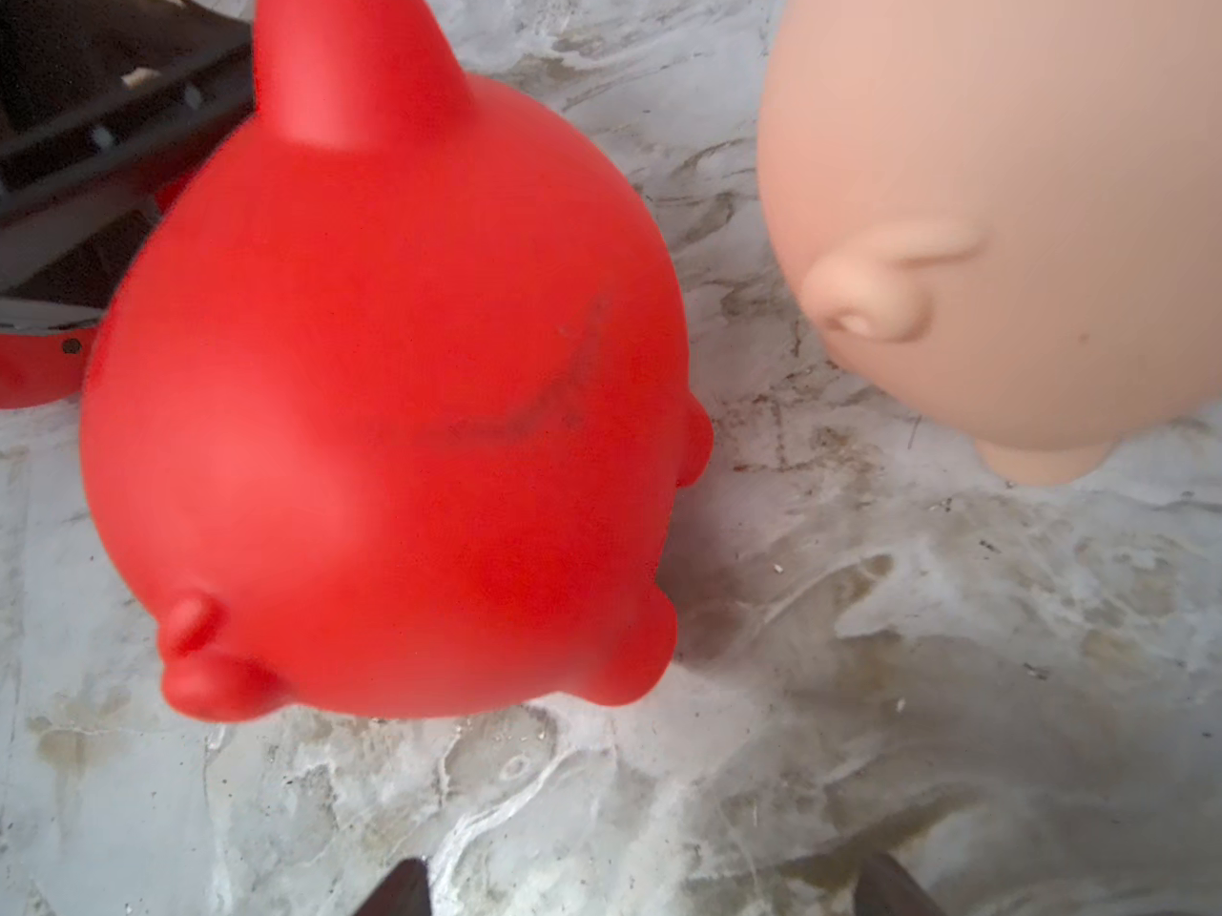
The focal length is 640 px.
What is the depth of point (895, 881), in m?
0.086
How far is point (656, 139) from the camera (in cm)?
21.7
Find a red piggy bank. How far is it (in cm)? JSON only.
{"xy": [394, 424], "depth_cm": 8.7}
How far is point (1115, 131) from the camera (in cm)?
7.3
